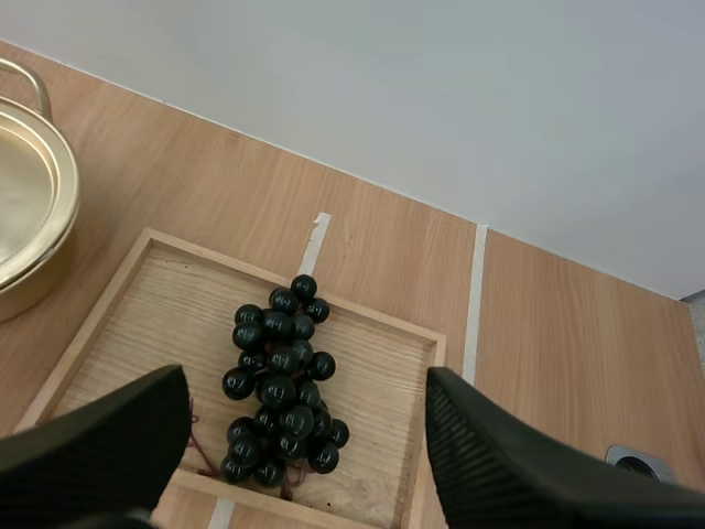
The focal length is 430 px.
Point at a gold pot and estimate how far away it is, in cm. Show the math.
Pixel: (38, 160)
Endpoints: (39, 78), (39, 300)
Size in the image = 300 - 78 = 222 px
Physical size ~ 15.6 cm
Depth = focal length * physical size / size in the image = 430 * 15.6 / 222 = 30.2 cm
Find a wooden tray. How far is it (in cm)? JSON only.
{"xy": [167, 305], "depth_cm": 32.7}
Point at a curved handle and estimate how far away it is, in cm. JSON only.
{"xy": [42, 98], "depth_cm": 29.9}
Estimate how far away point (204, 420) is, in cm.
29.7
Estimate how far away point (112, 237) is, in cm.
34.9
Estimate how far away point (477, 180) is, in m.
0.414
